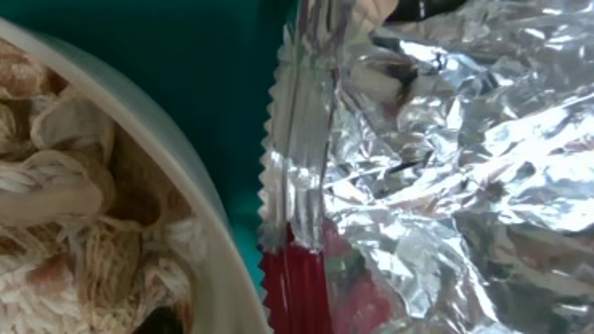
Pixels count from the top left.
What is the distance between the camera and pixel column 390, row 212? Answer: It's roughly 0.079 metres from the lens.
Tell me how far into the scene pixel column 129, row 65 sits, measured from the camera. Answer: Estimated at 0.102 metres.
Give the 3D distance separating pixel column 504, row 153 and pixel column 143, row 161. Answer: About 0.059 metres.
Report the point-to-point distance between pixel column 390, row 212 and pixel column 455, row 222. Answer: 0.009 metres or so.
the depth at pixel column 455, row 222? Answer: It's roughly 0.079 metres from the lens.
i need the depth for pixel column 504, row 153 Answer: Approximately 0.077 metres.
